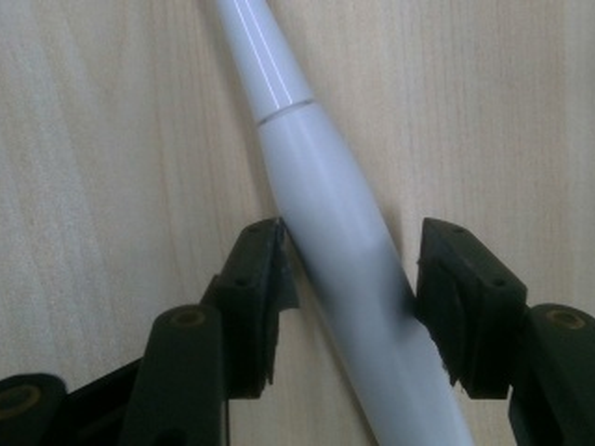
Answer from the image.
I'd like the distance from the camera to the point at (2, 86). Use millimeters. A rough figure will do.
Around 109 mm
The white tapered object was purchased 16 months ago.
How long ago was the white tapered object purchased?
The white tapered object was purchased 16 months ago.
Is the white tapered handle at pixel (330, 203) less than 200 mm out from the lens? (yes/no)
Yes
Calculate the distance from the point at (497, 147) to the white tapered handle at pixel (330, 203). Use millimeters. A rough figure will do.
Around 68 mm
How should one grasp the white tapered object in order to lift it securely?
It should be grasped firmly but gently around its thicker section, as its smooth, rounded surface may slip.
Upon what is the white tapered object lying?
A light wood-grain surface
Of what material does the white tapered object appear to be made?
It appears to be made of smooth, glossy plastic.
